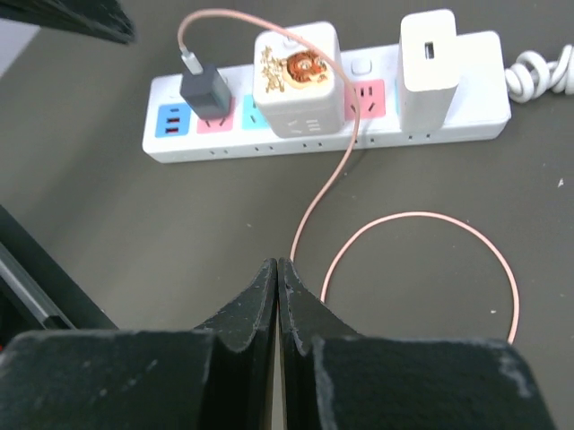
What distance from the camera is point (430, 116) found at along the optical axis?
0.785 ft

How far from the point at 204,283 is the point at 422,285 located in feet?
0.583

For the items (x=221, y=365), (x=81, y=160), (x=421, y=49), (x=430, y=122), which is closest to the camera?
(x=221, y=365)

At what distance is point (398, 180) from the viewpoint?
11.15 inches

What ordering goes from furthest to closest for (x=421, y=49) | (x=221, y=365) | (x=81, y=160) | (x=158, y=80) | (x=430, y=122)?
(x=81, y=160) → (x=158, y=80) → (x=430, y=122) → (x=421, y=49) → (x=221, y=365)

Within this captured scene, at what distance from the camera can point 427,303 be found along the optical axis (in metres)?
0.255

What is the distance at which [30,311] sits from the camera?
33.8cm

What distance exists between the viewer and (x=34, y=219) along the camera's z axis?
37.2cm

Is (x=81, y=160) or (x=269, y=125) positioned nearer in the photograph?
(x=269, y=125)

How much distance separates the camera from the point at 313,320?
3.32 inches

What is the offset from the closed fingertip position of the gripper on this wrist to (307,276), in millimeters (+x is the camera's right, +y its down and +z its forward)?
(20, 27, 133)

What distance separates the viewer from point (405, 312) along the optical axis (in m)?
0.257

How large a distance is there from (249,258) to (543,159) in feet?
0.786

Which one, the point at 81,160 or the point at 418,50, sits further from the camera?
the point at 81,160

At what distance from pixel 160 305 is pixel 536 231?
303 mm

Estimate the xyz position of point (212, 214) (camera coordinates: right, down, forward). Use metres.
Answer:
(-0.067, -0.003, 0.318)

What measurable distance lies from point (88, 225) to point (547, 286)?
39.7cm

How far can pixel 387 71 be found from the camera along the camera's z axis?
0.910 ft

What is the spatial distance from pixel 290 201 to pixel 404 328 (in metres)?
0.135

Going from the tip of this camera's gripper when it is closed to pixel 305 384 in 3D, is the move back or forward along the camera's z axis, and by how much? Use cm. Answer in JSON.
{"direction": "back", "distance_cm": 10.3}

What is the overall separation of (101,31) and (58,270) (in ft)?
0.797

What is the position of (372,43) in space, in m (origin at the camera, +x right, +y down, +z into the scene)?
(0.079, -0.161, 0.321)

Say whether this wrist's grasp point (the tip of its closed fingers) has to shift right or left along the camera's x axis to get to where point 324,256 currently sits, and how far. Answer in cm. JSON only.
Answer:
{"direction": "right", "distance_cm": 3.4}

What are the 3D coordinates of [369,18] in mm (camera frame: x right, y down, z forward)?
(78, -189, 328)

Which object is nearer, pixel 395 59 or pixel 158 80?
pixel 395 59

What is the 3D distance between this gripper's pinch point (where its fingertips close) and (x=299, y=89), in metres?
0.128

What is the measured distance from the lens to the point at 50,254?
1.161 ft
